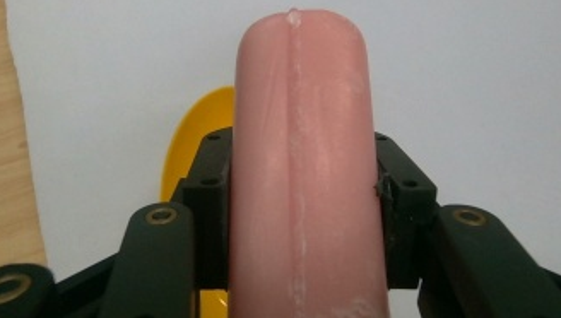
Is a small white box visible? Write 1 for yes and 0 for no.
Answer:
0
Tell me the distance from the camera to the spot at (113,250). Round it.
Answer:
20cm
